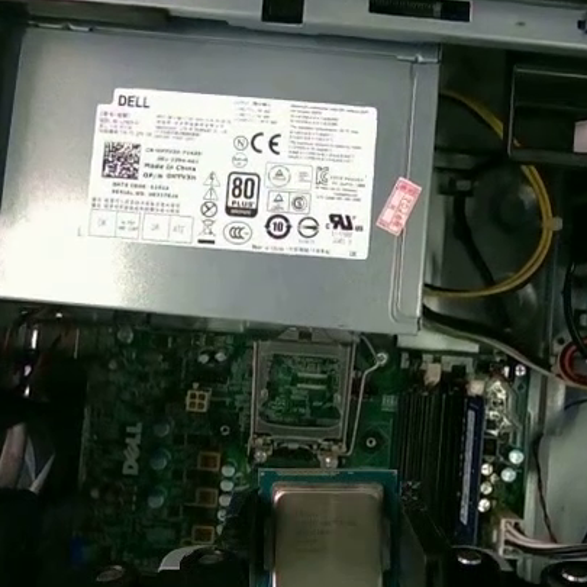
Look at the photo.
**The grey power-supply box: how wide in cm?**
7.9 cm

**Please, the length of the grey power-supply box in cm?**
11.6 cm

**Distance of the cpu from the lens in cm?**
15.1 cm

